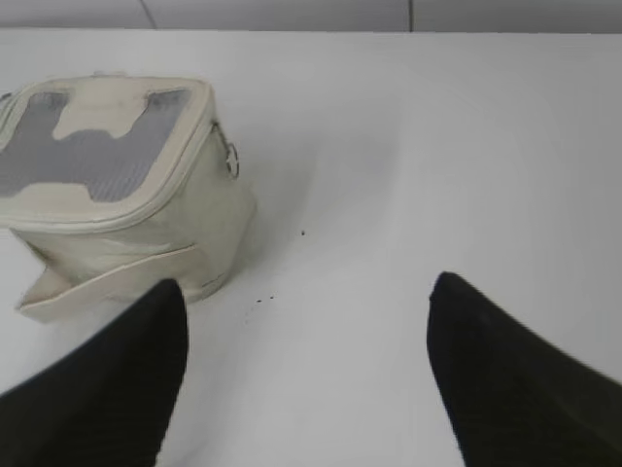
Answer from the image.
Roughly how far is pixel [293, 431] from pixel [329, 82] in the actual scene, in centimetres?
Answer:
39.6 centimetres
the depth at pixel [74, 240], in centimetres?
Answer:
34.0 centimetres
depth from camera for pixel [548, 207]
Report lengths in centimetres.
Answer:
41.9 centimetres
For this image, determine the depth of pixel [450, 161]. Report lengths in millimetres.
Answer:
471 millimetres
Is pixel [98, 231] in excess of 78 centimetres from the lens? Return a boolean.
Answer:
False
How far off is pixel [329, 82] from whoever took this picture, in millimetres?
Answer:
581 millimetres
